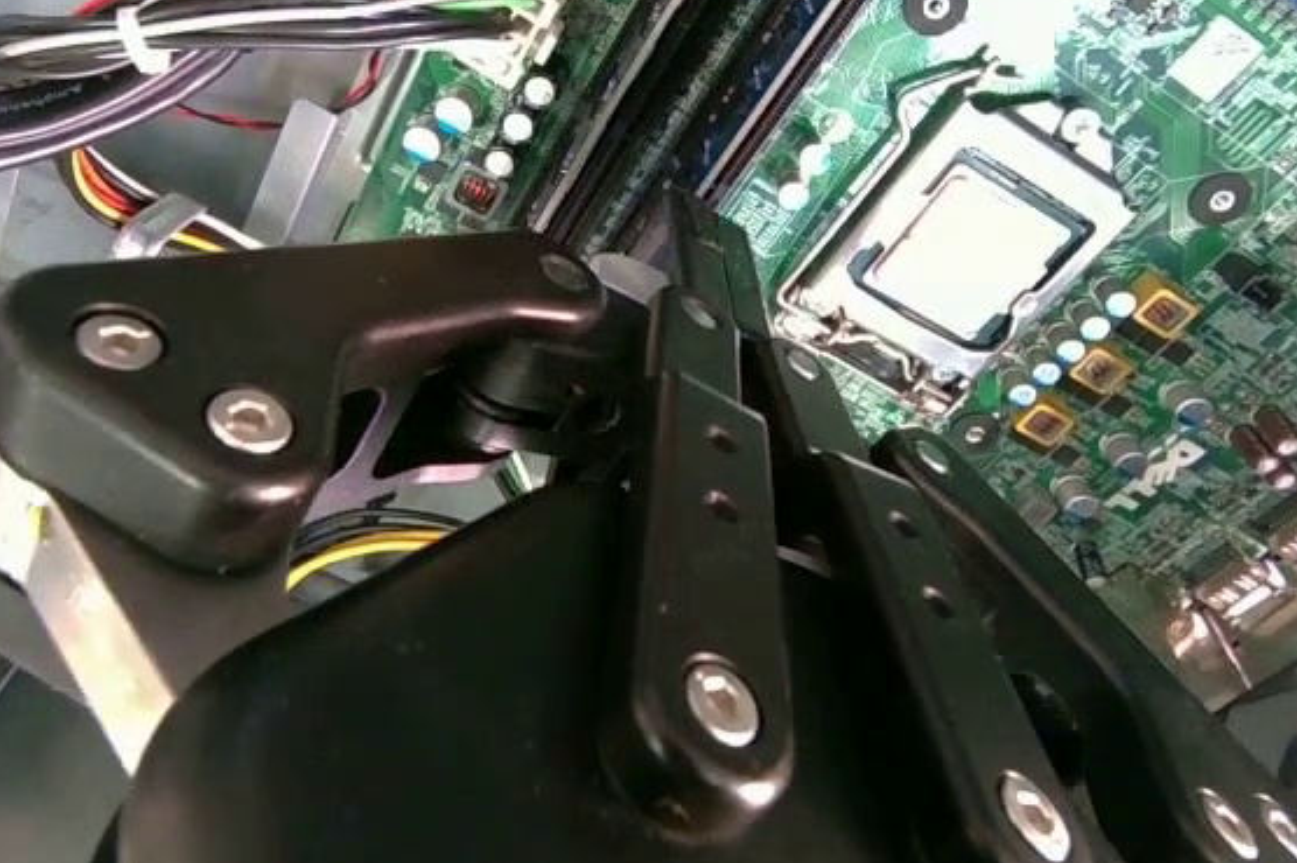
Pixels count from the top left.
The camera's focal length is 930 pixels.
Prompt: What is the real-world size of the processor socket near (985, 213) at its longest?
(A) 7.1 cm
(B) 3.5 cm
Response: (A)

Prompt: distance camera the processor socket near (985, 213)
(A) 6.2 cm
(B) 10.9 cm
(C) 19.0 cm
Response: (C)

